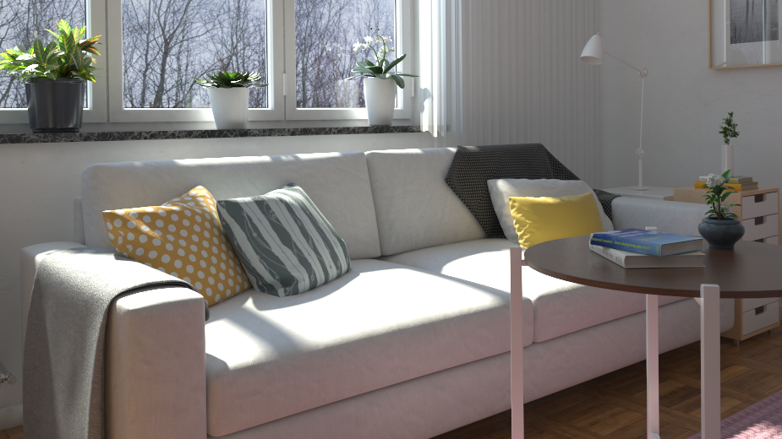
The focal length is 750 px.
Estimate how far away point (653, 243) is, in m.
1.518
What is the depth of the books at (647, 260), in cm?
155.4
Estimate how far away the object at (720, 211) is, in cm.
166.0
